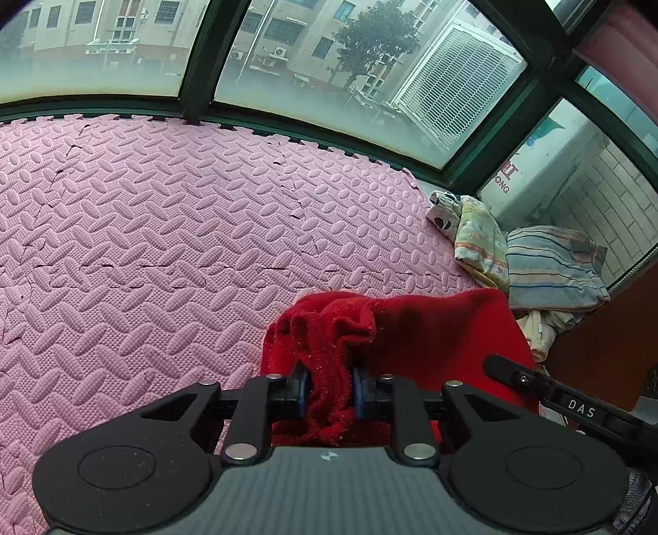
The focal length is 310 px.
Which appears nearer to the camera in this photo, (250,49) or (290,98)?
(250,49)

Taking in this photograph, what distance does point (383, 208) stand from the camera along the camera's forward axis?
1.521 feet

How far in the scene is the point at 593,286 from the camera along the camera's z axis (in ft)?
1.27

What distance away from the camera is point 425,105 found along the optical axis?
536mm

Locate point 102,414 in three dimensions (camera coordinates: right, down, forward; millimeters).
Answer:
(-154, 84, 150)

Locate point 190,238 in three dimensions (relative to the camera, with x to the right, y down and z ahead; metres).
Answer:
(-0.134, -0.049, 0.267)

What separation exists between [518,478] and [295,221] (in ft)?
1.10

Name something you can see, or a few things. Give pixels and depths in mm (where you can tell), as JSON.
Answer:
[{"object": "pink foam mat", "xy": [164, 214], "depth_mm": 267}, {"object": "red knit garment", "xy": [432, 329]}]

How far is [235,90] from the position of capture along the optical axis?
0.41m

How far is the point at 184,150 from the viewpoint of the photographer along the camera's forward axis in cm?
33.4

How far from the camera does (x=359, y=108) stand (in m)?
0.51

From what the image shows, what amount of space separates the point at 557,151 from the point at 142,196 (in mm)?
1008

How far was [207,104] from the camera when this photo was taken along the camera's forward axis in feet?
1.31

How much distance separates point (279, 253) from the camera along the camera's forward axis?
1.011 feet

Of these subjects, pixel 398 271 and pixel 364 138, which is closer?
pixel 398 271

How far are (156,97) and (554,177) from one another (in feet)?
3.48

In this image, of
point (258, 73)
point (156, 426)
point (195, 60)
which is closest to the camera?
point (156, 426)

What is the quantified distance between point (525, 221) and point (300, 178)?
33.09 inches
